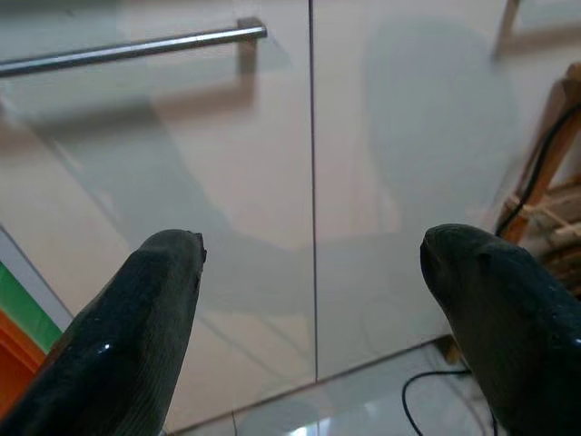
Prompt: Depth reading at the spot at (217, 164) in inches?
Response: 13.2 inches

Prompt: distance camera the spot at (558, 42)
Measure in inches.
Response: 14.1 inches

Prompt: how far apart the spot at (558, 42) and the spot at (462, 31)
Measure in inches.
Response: 4.6 inches

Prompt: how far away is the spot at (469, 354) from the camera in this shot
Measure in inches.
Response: 3.2 inches

